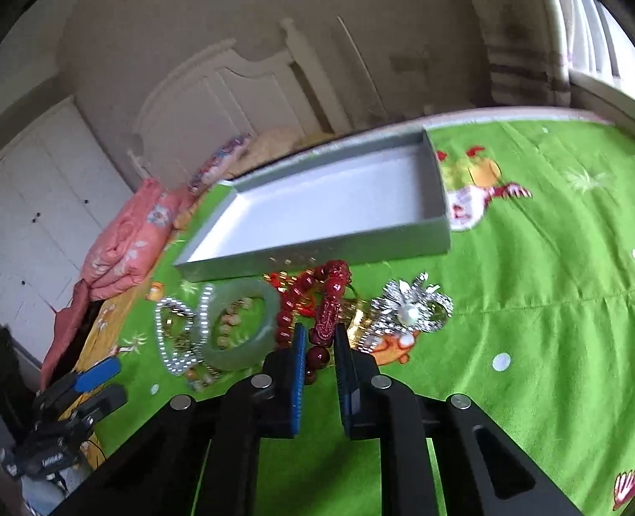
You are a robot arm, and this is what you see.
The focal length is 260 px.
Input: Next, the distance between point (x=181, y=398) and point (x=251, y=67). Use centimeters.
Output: 123.6
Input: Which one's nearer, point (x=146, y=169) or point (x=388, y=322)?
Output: point (x=388, y=322)
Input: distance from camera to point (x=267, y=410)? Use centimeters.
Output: 6.7
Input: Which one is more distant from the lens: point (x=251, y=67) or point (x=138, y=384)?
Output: point (x=251, y=67)
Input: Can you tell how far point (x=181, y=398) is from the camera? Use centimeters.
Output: 6.5
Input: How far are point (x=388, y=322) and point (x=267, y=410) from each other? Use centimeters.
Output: 9.2
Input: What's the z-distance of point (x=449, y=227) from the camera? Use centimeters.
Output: 14.9
